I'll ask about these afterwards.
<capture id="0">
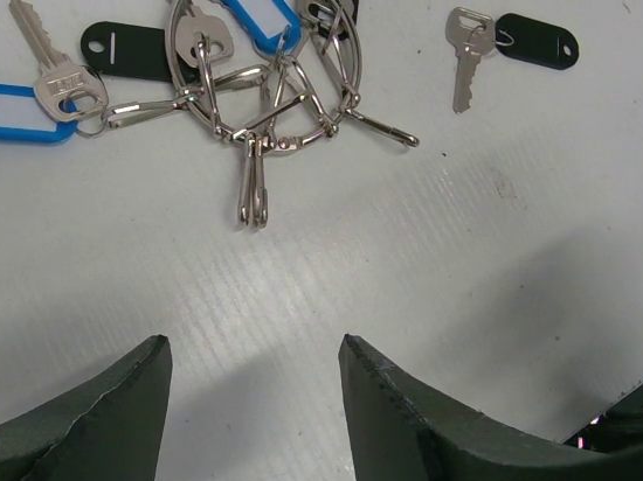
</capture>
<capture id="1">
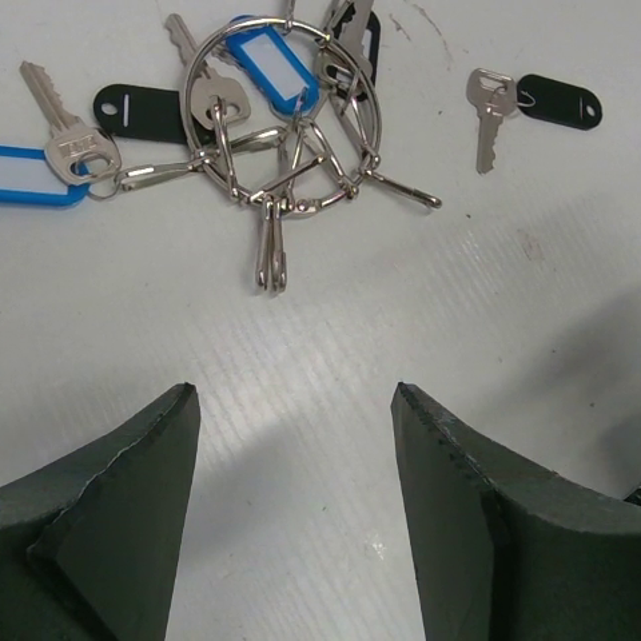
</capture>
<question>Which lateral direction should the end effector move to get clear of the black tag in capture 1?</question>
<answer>left</answer>
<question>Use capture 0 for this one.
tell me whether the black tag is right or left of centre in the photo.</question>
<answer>right</answer>
